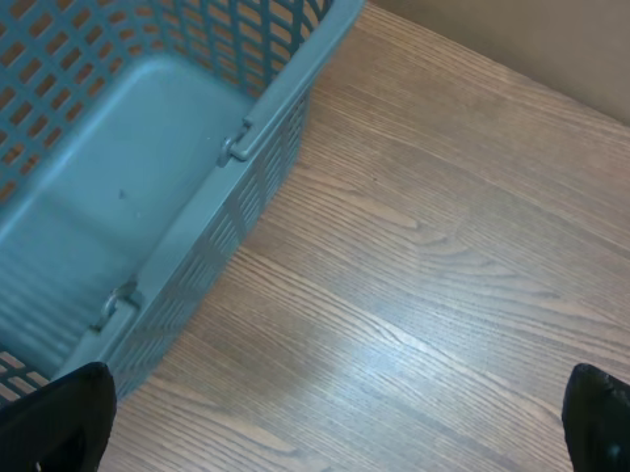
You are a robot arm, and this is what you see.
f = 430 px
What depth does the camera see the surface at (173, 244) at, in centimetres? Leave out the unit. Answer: 21.1
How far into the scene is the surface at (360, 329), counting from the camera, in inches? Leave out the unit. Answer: 18.8
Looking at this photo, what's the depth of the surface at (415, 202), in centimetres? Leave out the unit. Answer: 51.3
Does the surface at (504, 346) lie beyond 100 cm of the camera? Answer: No
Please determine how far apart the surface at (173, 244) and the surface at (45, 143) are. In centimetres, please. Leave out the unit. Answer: 36.3
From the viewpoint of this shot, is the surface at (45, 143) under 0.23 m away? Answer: No
